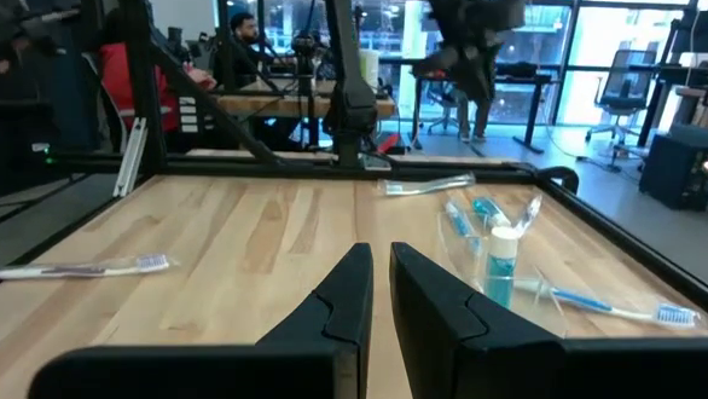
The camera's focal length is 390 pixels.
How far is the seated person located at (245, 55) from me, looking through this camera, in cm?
About 195.9 cm.
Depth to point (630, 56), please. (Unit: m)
Somewhere near 4.247 m.
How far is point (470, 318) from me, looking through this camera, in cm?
6.6 cm or so.
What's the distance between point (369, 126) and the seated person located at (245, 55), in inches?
It comes to 58.5 in.
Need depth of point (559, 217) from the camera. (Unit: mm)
Looks like 609 mm.
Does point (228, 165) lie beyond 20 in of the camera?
yes
